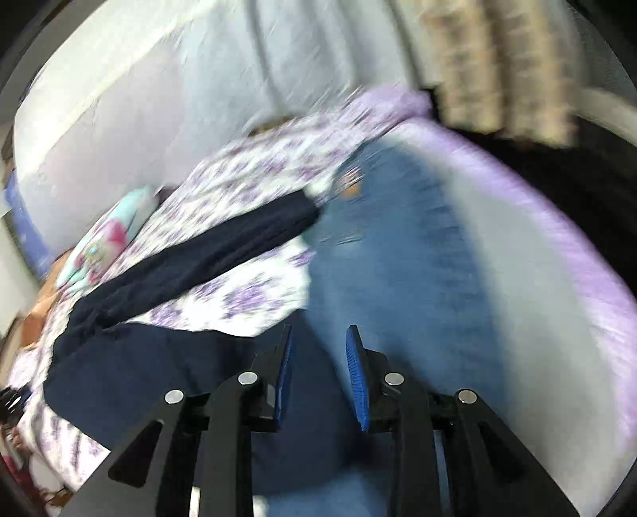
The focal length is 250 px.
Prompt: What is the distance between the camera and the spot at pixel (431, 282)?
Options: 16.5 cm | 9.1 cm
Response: 16.5 cm

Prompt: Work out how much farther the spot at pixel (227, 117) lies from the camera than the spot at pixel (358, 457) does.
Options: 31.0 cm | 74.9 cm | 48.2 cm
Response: 48.2 cm

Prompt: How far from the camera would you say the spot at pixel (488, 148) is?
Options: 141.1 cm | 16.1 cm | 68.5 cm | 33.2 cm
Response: 33.2 cm

